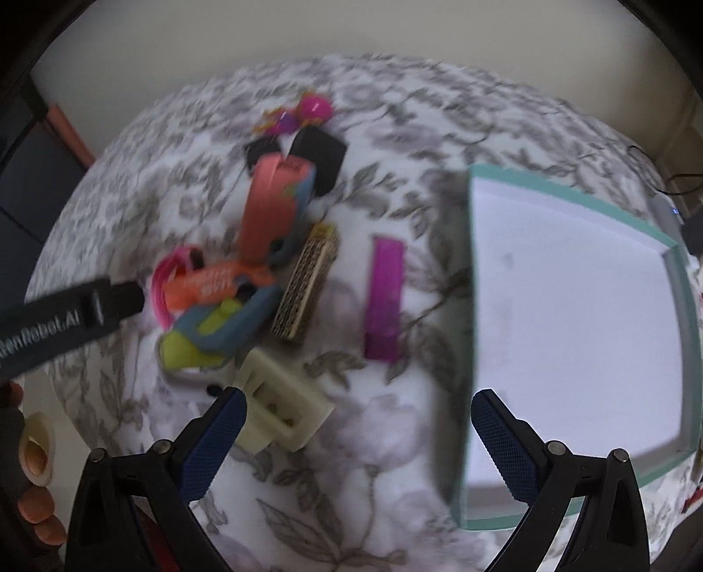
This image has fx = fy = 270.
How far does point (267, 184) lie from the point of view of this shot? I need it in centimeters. 14.4cm
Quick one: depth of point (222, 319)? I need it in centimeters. 13.8cm
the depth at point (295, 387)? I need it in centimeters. 13.0cm
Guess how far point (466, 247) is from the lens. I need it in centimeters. 17.7cm
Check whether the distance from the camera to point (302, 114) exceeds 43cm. no
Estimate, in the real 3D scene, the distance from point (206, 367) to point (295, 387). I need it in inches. 2.0in
